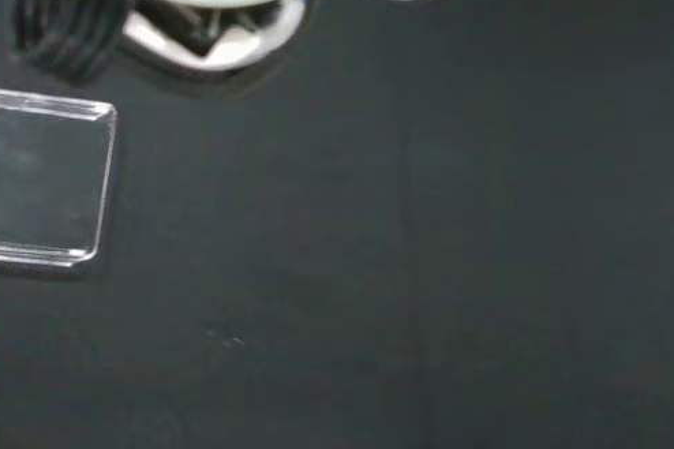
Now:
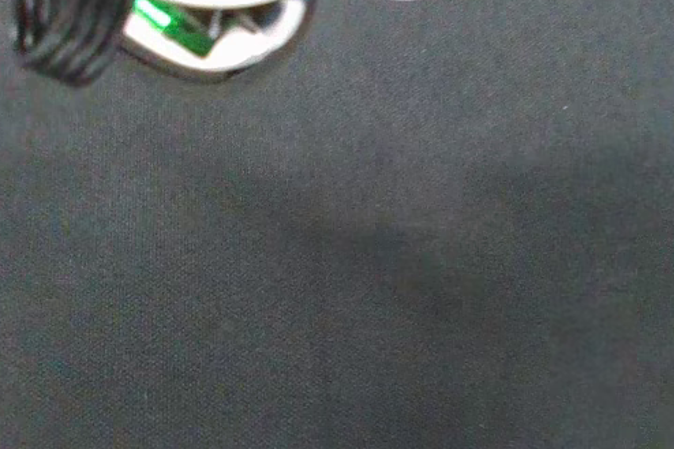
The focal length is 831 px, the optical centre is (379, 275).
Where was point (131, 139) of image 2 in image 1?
[347, 266]
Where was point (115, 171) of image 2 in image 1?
[341, 278]
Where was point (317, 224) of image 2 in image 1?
[423, 304]
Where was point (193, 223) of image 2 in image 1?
[373, 301]
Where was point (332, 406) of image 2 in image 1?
[431, 378]
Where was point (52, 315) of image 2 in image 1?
[321, 334]
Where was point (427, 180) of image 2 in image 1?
[469, 289]
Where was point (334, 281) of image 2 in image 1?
[431, 328]
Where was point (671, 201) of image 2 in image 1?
[576, 304]
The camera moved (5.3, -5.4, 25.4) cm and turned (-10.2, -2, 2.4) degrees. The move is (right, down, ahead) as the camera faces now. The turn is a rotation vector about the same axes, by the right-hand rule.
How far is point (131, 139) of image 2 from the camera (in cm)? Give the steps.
Same point in image 1: (347, 266)
Lens distortion: small
With the camera's turn undone = (347, 266) rotated by (10.2, 2, -2.4) degrees = (372, 117)
Shift in x = 372 − 131 = 241 px
Pixels from centre = 372 − 379 = -7 px
Depth = (focal length × move right − pixels from centre × move ahead) / shift = (831 × 5.3 − (-7) × 25.4) / 241 = (4404.3 − (-177.8)) / 241 = 4582.1 / 241 = 19.0 cm
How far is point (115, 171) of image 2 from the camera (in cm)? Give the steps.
Same point in image 1: (341, 278)
Lens distortion: small
With the camera's turn undone = (341, 278) rotated by (10.2, 2, -2.4) degrees = (367, 130)
Shift in x = 367 − 115 = 252 px
Pixels from centre = 367 − 379 = -12 px
Depth = (focal length × move right − pixels from centre × move ahead) / shift = (831 × 5.3 − (-12) × 25.4) / 252 = (4404.3 − (-304.8)) / 252 = 4709.1 / 252 = 18.7 cm
